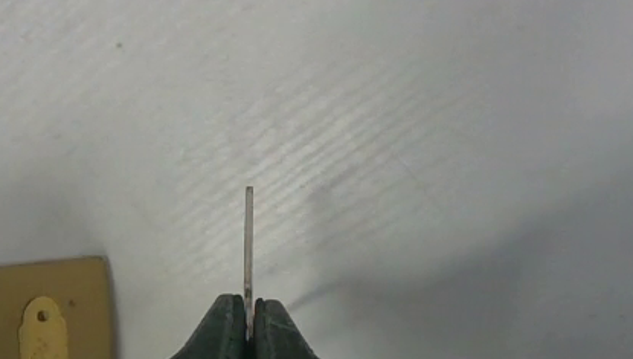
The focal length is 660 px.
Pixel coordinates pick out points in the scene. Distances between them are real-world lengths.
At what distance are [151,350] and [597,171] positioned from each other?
5.31 inches

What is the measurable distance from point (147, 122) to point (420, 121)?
80 millimetres

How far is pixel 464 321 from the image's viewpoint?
0.588 ft

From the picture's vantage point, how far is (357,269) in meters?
0.185

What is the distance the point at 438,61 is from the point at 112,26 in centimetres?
9.7

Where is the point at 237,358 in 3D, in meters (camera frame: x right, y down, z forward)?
(-0.013, 0.029, 0.106)

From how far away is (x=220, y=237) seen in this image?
19.3cm

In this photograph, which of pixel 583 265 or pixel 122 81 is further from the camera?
pixel 122 81

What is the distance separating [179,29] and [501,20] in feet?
0.293

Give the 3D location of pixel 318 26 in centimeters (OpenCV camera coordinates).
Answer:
(0.0, -4.2, 18.7)

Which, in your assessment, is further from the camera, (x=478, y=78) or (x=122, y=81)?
(x=122, y=81)

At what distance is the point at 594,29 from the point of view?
0.567 ft

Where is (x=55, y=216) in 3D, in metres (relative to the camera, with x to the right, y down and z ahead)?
(-0.083, 0.012, 0.205)

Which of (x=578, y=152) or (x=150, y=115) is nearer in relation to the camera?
(x=578, y=152)

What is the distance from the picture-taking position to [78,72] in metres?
0.203

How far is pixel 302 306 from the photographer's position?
18.8cm

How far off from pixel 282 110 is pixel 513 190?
6.6cm

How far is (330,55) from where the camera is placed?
0.612 feet

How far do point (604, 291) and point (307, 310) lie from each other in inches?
3.06

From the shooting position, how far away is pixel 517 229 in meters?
0.176

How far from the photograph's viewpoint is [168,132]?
197 mm
